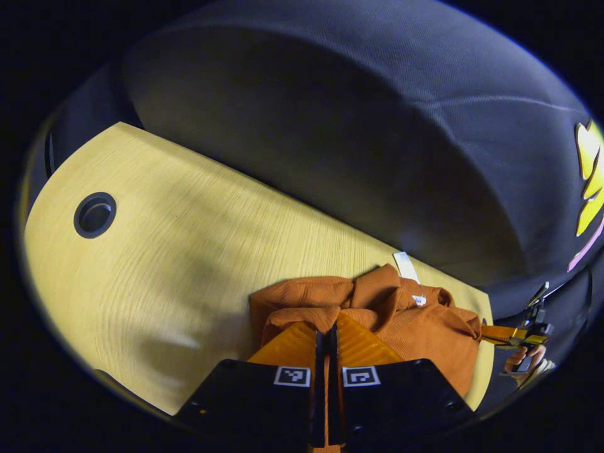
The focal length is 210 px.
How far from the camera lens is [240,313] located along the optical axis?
143 millimetres

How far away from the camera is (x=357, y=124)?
99 mm

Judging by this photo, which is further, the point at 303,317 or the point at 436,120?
the point at 303,317

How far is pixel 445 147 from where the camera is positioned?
87mm

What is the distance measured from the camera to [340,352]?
8.1 centimetres

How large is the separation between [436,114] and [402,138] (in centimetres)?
2.9

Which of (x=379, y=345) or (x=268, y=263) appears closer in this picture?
(x=379, y=345)

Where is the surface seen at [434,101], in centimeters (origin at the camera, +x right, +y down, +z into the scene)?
(6.2, -7.2, 6.4)

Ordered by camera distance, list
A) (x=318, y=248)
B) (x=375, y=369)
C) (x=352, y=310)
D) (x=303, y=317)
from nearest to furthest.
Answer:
(x=375, y=369) < (x=303, y=317) < (x=352, y=310) < (x=318, y=248)

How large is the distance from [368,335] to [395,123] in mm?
136

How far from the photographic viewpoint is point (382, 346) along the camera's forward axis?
0.079 meters

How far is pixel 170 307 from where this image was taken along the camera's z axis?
12.0 centimetres

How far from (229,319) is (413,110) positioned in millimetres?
199

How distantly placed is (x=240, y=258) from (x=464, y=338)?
1.110 feet

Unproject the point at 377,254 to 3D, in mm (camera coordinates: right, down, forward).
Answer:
(91, 39, 231)

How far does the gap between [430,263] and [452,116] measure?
0.881 ft

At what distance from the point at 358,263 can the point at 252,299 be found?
124 mm

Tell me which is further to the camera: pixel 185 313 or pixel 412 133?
pixel 185 313

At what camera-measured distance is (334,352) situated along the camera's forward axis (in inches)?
3.23

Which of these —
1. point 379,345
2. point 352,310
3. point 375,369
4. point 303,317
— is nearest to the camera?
point 375,369

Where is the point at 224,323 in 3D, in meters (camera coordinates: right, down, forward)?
(-0.064, 0.085, 0.133)

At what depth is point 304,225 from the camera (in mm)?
204

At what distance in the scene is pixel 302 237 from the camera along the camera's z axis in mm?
199
